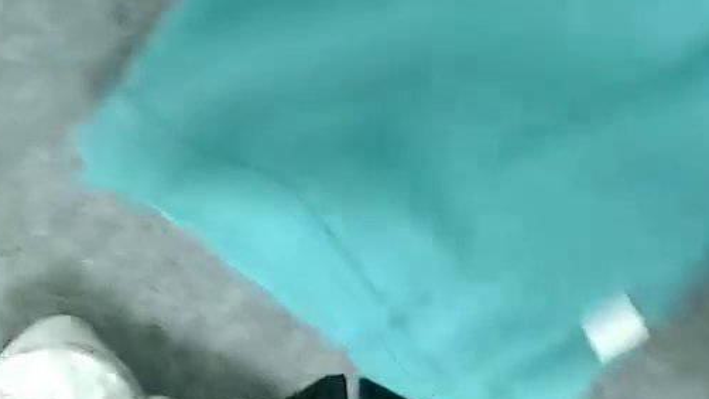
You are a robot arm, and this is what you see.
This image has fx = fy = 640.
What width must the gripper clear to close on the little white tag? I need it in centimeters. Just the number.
1.6

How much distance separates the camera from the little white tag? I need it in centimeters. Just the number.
18.1

